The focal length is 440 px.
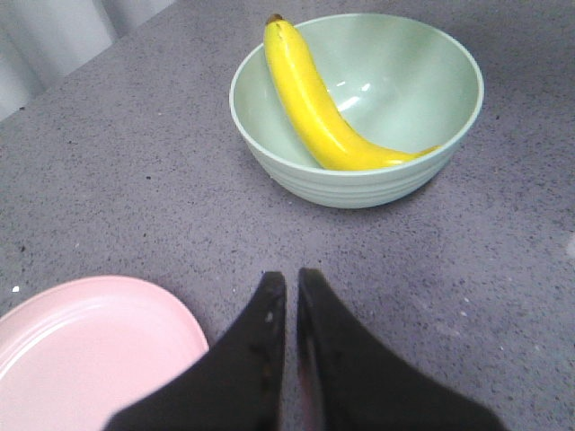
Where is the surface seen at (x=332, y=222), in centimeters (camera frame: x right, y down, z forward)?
(3.8, 2.1, 37.6)

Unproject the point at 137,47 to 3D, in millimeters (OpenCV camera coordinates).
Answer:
(-195, -194, 575)

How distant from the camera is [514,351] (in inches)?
11.78

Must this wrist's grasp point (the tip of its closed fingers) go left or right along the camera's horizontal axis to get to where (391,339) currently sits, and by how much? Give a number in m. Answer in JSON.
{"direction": "right", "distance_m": 0.073}

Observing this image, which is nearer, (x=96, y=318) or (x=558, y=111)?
(x=96, y=318)

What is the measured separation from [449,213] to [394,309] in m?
0.101

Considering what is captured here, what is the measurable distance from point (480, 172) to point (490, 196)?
0.027 m

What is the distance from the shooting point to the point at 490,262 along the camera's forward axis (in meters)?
0.341

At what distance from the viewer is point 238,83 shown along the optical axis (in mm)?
360

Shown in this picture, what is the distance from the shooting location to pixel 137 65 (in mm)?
549

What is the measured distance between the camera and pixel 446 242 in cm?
35.6

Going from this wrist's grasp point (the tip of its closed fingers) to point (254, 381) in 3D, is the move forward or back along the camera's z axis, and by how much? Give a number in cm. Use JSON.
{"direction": "back", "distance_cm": 5.3}

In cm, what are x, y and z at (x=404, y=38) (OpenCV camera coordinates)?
(10.4, -14.3, 39.9)

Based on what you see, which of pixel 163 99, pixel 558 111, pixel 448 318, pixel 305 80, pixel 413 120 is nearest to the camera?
pixel 448 318

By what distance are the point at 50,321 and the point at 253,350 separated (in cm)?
32.4

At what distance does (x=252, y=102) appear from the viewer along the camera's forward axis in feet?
1.238

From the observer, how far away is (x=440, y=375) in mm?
294

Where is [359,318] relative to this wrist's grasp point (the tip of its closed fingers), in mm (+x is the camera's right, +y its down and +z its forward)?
(53, 55, 208)

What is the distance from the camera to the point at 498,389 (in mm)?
286

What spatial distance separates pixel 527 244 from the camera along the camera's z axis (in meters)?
0.347

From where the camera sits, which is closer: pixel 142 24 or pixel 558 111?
pixel 558 111

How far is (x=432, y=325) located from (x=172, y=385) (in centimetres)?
28.6

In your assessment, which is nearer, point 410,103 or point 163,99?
point 410,103

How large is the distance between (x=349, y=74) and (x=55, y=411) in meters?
0.368

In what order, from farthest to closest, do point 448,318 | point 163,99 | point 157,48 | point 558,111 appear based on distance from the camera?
point 157,48 > point 163,99 > point 558,111 > point 448,318

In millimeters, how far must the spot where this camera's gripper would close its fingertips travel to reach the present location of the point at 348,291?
230

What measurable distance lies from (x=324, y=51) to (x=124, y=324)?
29.5 cm
